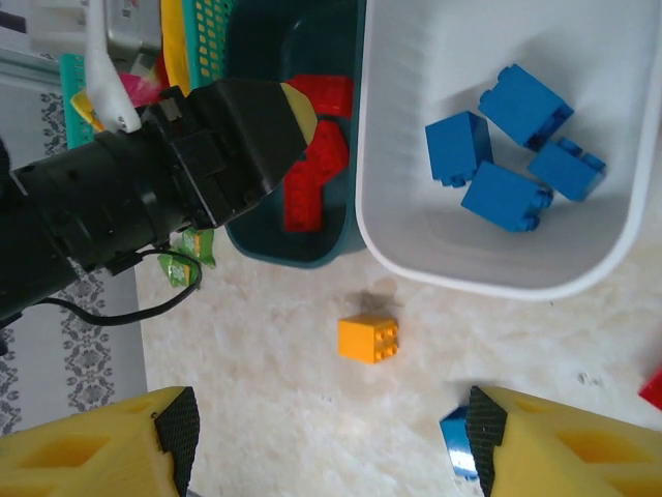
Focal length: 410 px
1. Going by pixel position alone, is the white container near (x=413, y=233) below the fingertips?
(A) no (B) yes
(A) no
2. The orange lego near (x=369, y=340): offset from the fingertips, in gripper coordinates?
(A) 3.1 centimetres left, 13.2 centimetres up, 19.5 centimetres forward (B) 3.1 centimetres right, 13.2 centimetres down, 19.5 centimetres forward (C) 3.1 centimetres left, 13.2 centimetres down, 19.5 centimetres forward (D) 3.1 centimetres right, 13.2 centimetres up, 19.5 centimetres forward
(B) 3.1 centimetres right, 13.2 centimetres down, 19.5 centimetres forward
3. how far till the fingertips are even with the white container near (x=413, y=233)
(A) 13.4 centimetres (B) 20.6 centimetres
(B) 20.6 centimetres
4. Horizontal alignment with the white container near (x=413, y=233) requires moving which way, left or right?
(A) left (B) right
(B) right
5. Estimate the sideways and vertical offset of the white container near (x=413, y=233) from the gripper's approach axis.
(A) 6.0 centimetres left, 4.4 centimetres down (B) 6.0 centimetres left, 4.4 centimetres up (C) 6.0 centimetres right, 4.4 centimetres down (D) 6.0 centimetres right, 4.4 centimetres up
(C) 6.0 centimetres right, 4.4 centimetres down
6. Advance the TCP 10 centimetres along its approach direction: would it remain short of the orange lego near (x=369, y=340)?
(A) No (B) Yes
(B) Yes
